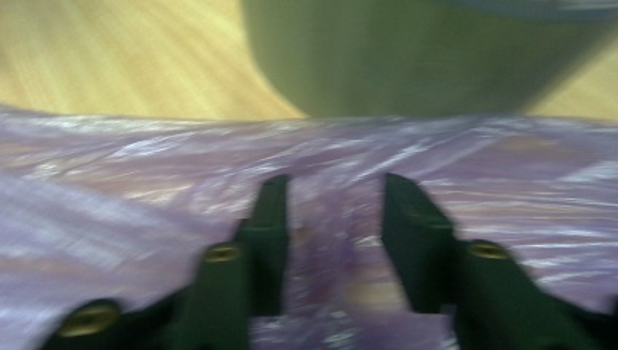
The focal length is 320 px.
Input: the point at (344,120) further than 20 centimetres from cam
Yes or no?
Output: no
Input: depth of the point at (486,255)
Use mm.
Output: 63 millimetres or so.
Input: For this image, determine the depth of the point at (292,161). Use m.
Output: Depth: 0.109 metres.
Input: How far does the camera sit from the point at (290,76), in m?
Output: Looks like 0.130 metres.
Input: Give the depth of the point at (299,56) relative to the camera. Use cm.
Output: 11.7 centimetres, roughly.
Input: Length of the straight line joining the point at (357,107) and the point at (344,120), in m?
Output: I get 0.010 metres.
